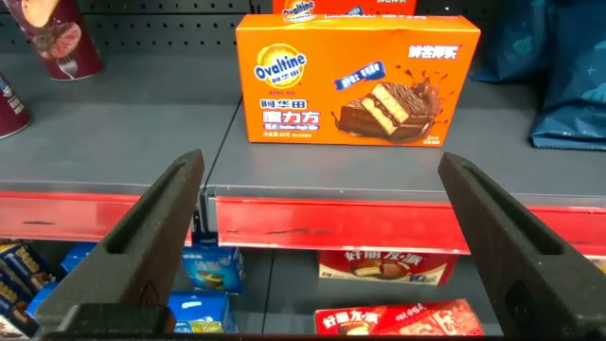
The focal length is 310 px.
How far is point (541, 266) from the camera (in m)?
0.070
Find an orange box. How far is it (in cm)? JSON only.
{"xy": [354, 79], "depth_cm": 24.4}
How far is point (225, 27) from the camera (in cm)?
45.5
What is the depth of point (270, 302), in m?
0.597
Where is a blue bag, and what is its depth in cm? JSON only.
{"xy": [571, 119], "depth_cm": 27.1}
